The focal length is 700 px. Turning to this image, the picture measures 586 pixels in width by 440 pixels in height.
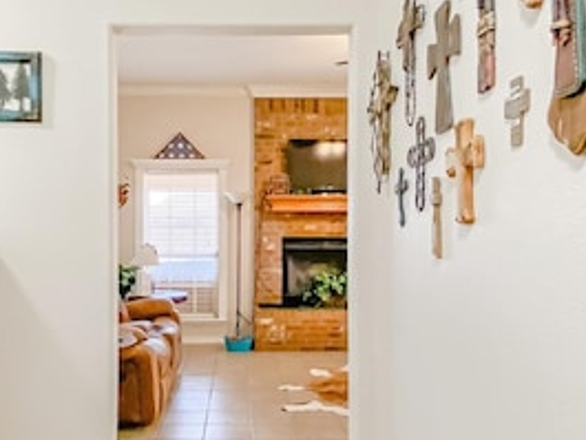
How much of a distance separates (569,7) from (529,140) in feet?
0.89

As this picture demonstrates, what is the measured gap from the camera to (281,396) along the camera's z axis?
533 cm

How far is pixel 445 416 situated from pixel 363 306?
100cm

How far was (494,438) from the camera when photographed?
4.89ft

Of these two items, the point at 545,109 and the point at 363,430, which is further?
the point at 363,430

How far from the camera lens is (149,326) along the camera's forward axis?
540 centimetres

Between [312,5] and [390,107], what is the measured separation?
62 cm

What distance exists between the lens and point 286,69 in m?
6.43

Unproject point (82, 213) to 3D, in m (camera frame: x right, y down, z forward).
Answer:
(-0.83, -0.02, 2.70)

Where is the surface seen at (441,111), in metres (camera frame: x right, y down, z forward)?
(0.38, -0.28, 1.88)

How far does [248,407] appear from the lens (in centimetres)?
500

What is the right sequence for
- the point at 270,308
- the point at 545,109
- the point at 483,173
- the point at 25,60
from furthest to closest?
the point at 270,308 → the point at 25,60 → the point at 483,173 → the point at 545,109

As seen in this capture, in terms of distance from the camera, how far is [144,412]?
4.47 m

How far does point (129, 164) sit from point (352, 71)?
198 inches

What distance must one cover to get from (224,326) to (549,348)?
6.39 metres

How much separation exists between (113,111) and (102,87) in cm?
15

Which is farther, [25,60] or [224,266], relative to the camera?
[224,266]

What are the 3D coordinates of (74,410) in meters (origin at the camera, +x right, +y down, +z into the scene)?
(-0.88, 0.76, 2.70)

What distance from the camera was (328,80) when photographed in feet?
22.9

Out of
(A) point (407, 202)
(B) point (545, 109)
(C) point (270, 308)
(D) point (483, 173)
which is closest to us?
(B) point (545, 109)

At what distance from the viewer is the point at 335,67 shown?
6.31 meters

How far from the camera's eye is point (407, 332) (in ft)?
7.27

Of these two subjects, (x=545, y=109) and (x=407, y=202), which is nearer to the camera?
(x=545, y=109)
